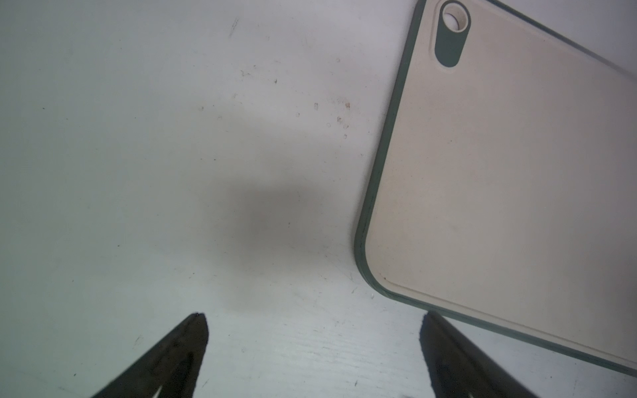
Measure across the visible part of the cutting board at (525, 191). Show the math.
Actual size ≈ 28.7 cm
Edge pixels: (489, 328), (566, 39)
Apparent size = √((566 - 489)² + (328 - 39)²) = 299 px
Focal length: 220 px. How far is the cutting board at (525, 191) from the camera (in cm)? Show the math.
Distance from the camera = focal length × actual size / apparent size = 220 × 28.7 / 299 = 21.1 cm
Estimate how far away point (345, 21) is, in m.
0.197
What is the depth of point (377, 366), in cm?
17.0
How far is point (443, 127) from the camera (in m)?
0.196
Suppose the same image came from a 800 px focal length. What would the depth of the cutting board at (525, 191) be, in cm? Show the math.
Distance from the camera = focal length × actual size / apparent size = 800 × 28.7 / 299 = 76.8 cm
